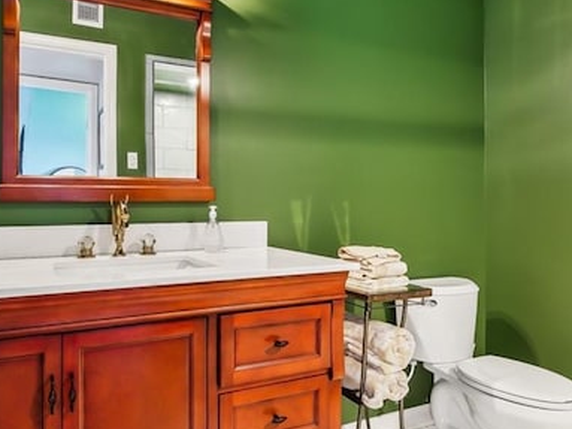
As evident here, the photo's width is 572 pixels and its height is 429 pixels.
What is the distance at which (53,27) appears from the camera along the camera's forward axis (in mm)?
1568

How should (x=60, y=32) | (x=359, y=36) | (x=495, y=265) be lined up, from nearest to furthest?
(x=60, y=32) → (x=359, y=36) → (x=495, y=265)

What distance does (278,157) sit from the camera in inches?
82.8

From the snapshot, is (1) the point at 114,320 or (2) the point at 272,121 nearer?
(1) the point at 114,320

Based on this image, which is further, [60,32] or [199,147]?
[199,147]

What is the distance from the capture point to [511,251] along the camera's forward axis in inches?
105

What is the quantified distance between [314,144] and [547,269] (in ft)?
4.21

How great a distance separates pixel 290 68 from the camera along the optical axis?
212 centimetres

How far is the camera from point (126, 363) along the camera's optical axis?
1.21 metres

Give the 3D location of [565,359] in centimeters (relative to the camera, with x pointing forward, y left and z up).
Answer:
(247, -126, -66)

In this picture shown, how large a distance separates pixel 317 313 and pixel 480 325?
1573 mm

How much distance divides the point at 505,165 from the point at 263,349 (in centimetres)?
183

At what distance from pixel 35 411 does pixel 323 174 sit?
1513 millimetres

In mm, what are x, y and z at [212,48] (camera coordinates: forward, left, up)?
(1911, 294, 657)

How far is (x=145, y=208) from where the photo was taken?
178cm

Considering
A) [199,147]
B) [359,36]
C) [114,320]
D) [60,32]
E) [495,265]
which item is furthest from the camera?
[495,265]

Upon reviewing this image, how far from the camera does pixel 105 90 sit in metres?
1.65

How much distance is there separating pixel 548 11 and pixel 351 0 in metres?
0.95

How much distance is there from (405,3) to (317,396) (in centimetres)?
189

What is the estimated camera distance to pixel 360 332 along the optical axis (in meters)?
1.92

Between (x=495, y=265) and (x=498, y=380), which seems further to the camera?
(x=495, y=265)

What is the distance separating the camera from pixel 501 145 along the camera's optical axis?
271cm

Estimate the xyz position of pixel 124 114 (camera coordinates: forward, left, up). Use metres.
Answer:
(1.70, 0.58, 0.36)
